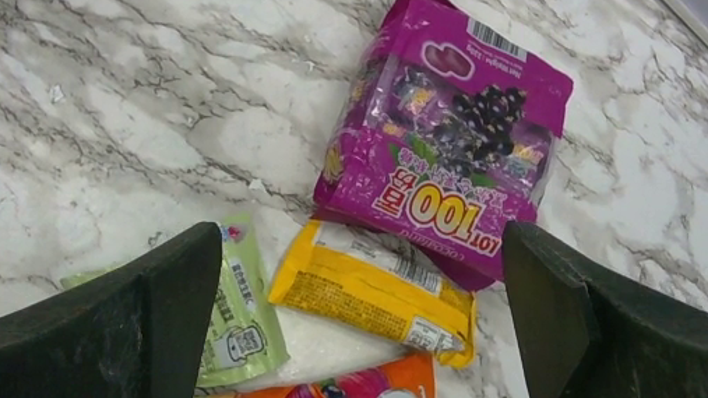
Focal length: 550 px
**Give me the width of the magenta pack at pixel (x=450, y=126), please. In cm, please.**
I'd estimate 13.2 centimetres.

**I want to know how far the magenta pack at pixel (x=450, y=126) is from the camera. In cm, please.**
33.1 centimetres.

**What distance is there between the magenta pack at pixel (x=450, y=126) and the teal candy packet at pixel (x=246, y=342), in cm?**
Straight line: 17.0 centimetres.

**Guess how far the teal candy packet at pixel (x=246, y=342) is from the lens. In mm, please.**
302 millimetres or so.

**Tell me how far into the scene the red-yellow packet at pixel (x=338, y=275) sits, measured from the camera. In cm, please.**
Roughly 32.0 centimetres from the viewpoint.

